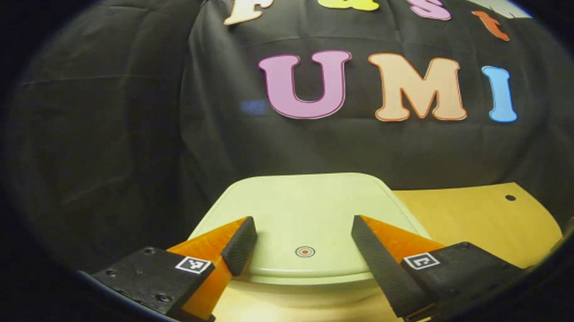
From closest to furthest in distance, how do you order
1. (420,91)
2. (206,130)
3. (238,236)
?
(238,236)
(420,91)
(206,130)

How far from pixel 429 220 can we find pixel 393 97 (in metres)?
0.461

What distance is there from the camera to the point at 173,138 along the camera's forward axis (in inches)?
27.33

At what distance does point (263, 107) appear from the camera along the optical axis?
0.705 metres

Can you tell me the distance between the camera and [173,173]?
0.706 metres

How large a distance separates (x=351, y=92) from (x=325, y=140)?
21.0 cm

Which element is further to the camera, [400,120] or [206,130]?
[206,130]

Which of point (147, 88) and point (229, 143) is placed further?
point (229, 143)

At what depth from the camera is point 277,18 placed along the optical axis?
55.8 centimetres

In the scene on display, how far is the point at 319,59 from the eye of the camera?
1.833ft

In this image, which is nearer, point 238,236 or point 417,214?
point 238,236

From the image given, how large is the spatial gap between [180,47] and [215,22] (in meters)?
0.198

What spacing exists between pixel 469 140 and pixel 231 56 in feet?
3.217

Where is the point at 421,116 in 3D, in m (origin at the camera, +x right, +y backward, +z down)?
(0.442, -0.529, -0.161)

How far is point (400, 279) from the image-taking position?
62 millimetres

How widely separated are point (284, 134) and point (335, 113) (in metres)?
0.209

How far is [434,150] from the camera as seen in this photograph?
22.20 inches

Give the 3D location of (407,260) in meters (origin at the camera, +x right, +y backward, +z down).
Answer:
(0.056, -0.071, 0.056)

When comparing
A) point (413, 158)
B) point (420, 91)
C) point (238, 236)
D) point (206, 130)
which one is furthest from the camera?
point (206, 130)

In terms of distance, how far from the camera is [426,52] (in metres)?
0.450

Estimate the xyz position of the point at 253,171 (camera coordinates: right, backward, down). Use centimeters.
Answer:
(-14.9, -87.5, 5.5)

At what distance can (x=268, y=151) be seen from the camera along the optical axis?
79.4 cm

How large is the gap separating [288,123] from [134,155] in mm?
562
